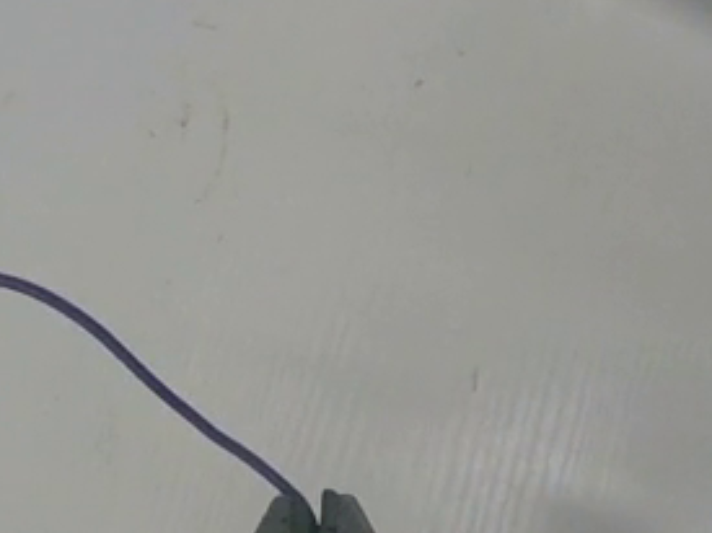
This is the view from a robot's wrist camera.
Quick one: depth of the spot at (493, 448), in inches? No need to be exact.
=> 12 in.
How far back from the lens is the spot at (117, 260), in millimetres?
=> 365 mm.
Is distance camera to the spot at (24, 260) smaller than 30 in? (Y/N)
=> Y.
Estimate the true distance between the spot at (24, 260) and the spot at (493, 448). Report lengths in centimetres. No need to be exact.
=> 19 cm.
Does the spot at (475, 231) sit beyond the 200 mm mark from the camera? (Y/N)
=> Y.
